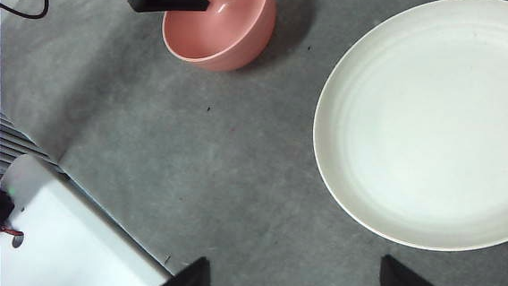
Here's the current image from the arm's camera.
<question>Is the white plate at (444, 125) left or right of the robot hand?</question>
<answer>Right</answer>
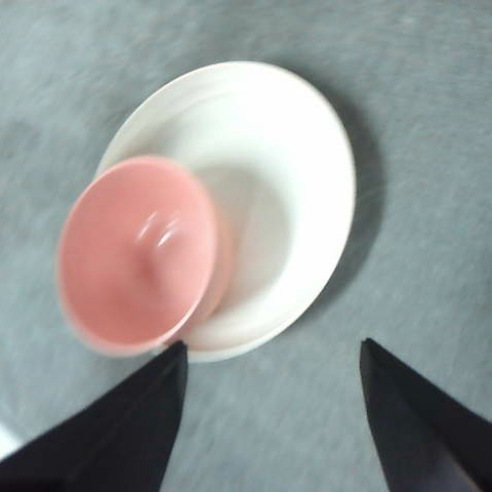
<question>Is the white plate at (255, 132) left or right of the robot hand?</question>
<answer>Left</answer>
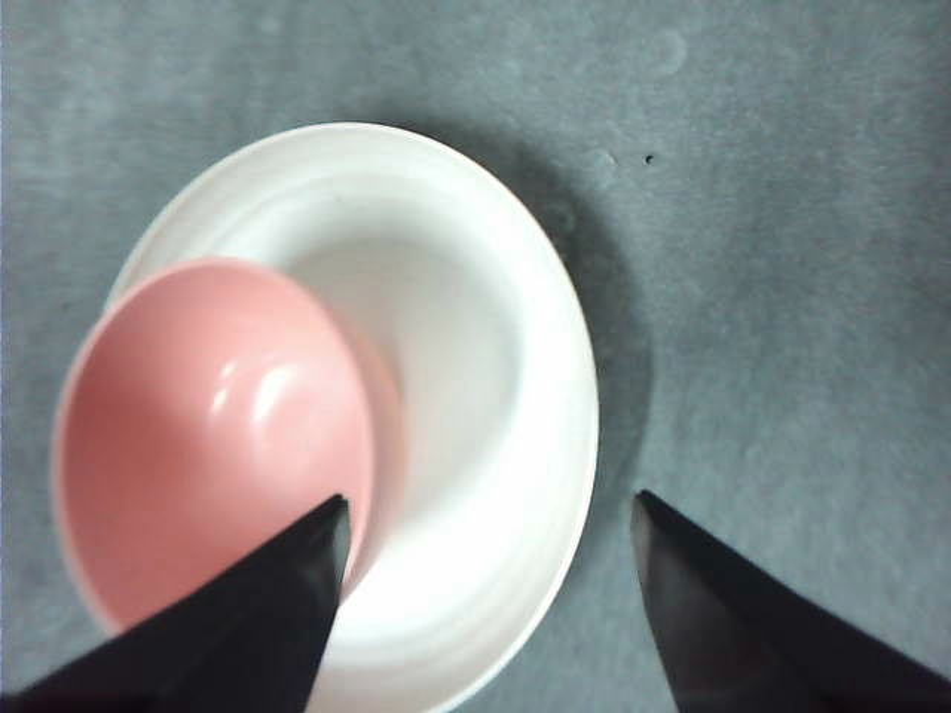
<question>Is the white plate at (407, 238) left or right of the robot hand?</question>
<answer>Left</answer>
